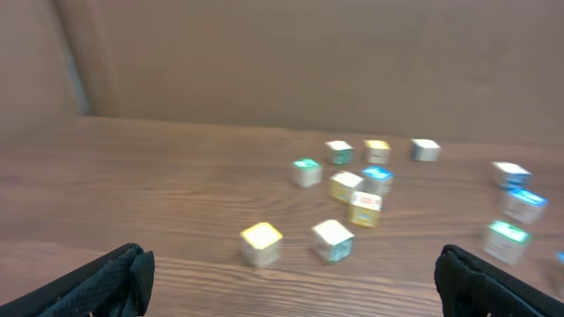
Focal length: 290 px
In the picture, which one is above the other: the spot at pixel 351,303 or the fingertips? the fingertips
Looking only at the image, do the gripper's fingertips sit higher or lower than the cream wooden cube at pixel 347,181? lower
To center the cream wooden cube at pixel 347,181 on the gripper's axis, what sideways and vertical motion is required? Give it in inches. right 3.5, down 5.0
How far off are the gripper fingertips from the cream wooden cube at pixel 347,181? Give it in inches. 12.2
